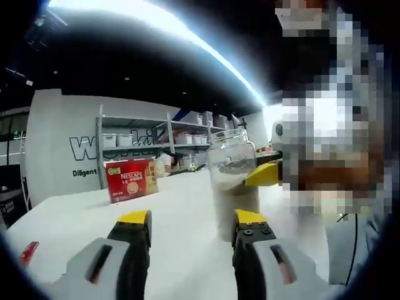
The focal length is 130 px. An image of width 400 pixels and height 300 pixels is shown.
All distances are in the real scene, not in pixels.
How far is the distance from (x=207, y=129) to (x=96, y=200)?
12.147ft

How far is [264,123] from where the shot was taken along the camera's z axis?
462.3cm

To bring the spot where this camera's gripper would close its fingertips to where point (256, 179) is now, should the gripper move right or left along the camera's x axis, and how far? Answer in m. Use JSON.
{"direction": "right", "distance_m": 0.076}

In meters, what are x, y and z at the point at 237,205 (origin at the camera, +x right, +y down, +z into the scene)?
(0.058, 0.074, 0.162)

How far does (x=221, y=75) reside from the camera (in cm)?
272.1

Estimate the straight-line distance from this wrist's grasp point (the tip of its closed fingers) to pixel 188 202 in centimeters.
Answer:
30.7

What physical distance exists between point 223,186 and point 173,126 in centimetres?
328.9

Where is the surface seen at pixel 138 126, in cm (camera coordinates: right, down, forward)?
(-129.7, -55.3, 281.2)

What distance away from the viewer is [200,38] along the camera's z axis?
1388 mm

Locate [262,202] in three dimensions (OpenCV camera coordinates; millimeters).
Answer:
(170, 128, 282)

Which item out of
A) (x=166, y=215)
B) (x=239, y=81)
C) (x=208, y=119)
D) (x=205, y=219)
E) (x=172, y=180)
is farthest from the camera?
(x=208, y=119)

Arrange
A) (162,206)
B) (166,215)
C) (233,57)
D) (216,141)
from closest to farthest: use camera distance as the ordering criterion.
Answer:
(216,141)
(166,215)
(162,206)
(233,57)

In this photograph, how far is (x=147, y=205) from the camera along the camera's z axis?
0.407 m

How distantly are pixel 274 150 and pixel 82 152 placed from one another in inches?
110.63

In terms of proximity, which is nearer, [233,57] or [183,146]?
[233,57]

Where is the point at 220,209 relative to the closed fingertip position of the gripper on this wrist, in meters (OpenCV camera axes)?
(0.040, 0.034, 0.051)

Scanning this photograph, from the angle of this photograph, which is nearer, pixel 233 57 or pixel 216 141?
pixel 216 141

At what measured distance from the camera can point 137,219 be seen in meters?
0.088

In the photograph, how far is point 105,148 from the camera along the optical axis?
69.01 inches

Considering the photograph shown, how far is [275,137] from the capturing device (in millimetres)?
221

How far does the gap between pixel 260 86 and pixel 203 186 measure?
386.0 centimetres

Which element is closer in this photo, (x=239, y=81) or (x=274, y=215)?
(x=274, y=215)

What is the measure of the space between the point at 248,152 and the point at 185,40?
2.256 meters

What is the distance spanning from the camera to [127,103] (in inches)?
107.29

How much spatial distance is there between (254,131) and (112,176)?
5359 mm

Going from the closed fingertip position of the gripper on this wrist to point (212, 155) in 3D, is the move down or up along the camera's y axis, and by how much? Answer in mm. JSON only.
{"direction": "up", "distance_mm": 44}

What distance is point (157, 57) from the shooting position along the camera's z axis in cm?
180.5
